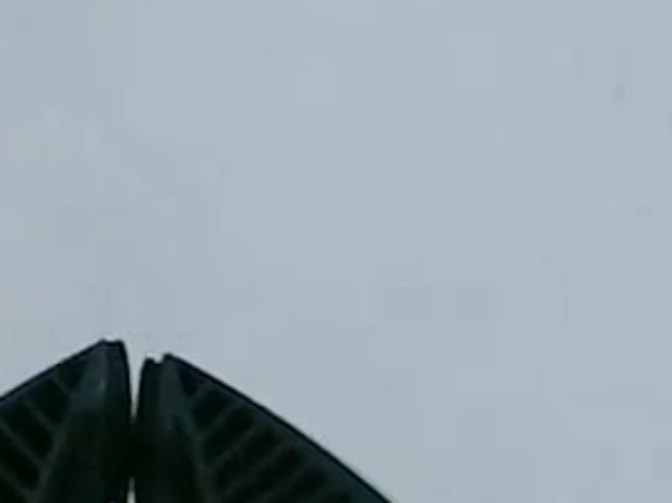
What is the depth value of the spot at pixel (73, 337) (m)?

Estimated at 0.259 m.

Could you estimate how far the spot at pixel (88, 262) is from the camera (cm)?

The camera is 26.4 cm from the spot at pixel (88, 262).

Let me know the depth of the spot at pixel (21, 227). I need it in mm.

About 263 mm from the camera.

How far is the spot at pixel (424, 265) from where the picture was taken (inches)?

Approximately 11.1 in.

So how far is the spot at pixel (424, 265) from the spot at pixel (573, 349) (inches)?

It's about 1.6 in.

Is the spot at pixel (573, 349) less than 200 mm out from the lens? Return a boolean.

false

